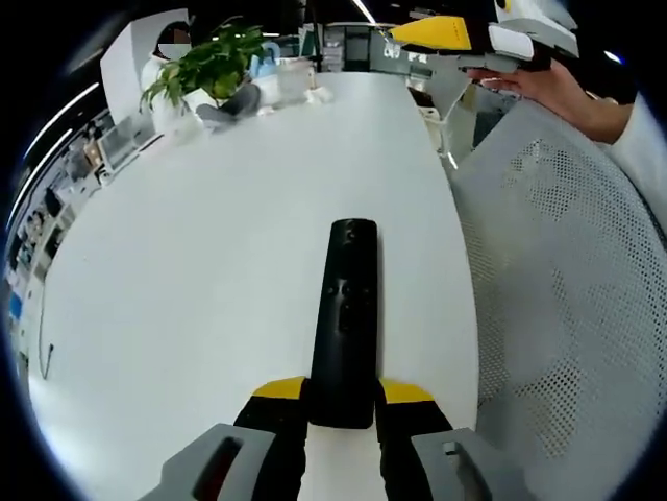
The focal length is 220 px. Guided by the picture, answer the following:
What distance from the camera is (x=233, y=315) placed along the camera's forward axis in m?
0.146

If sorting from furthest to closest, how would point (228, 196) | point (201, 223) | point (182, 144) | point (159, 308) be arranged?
point (182, 144), point (228, 196), point (201, 223), point (159, 308)

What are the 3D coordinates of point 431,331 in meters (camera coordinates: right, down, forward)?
(0.059, 0.043, 0.139)

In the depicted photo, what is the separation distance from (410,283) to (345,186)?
128 mm

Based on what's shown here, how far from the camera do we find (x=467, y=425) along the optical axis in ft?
0.328

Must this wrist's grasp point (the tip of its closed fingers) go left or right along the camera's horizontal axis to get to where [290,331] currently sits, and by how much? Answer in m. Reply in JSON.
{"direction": "left", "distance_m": 0.035}

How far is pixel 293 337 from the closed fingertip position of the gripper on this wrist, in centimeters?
3.5

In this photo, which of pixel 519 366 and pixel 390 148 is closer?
pixel 519 366

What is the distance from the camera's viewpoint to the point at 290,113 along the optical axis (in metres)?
0.397

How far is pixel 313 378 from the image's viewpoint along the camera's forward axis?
0.106m

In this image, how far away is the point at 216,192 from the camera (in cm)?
23.2

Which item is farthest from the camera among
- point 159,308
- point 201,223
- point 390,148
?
point 390,148

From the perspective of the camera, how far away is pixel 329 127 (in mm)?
328

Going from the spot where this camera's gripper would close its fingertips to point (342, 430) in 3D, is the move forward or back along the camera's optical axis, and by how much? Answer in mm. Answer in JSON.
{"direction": "back", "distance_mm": 20}

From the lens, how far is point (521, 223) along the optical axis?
15.1cm

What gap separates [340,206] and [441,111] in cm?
115.5

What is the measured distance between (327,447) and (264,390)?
0.058 meters

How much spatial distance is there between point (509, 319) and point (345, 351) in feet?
0.467

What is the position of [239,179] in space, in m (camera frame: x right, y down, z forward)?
(-0.138, -0.116, 0.244)

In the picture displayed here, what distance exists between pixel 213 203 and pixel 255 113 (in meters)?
0.386

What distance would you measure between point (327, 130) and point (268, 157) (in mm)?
118

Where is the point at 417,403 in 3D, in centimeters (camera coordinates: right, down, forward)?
(3.0, 5.7, 7.7)

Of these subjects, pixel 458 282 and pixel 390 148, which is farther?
pixel 390 148

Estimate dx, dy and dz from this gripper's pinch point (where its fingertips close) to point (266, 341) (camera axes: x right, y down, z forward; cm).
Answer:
(-5.1, -0.1, 1.2)

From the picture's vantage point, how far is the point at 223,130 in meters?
0.375

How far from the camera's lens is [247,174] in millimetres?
248

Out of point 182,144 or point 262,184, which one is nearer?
point 262,184
